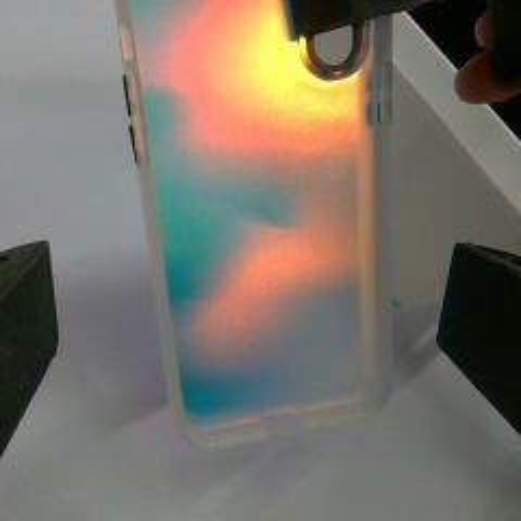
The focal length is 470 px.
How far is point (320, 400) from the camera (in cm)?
15.5
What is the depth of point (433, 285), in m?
0.282
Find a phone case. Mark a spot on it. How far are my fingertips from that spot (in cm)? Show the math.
Where the fingertips would meet: at (241, 269), depth ≈ 11.2 cm
Phone case: at (259, 131), depth ≈ 13.1 cm
Forward = object depth - fingertip depth = 13.1 - 11.2 = 1.9 cm
Right of the fingertips ≈ 0.7 cm
Down from the fingertips ≈ -3.8 cm
Straight-line distance = √(forward² + right² + down²) = √(1.9² + 0.7² + (-3.8)²) = 4.3 cm
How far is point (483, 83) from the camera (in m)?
0.164
